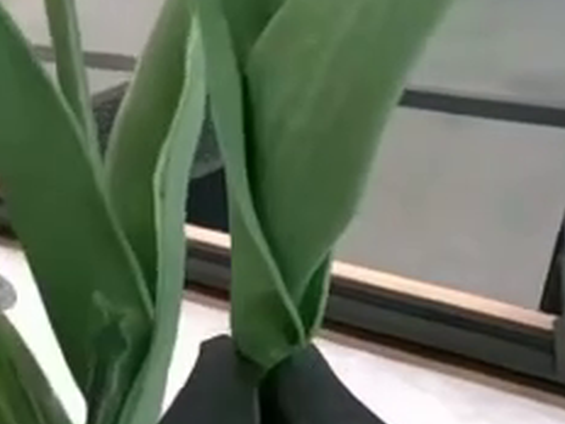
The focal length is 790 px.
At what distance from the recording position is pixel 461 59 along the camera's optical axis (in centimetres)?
210.0

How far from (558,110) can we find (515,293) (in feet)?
1.944

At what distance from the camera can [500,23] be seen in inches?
86.91

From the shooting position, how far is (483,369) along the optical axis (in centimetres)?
36.0

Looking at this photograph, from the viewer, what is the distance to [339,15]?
93 millimetres

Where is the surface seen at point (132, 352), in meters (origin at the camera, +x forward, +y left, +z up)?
(0.125, 0.025, -0.023)

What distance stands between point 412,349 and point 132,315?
0.871 ft

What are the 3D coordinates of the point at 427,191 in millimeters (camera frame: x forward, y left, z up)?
(1716, -298, 42)

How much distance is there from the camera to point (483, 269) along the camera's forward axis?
1530 millimetres

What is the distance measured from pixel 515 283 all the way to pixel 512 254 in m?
0.079

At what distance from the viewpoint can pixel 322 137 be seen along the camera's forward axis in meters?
0.097

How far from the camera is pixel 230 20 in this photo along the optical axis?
0.099m

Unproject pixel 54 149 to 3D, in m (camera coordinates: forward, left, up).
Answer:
(0.117, 0.035, 0.009)

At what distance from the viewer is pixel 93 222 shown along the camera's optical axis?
119 mm

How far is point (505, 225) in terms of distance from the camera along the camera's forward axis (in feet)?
5.300
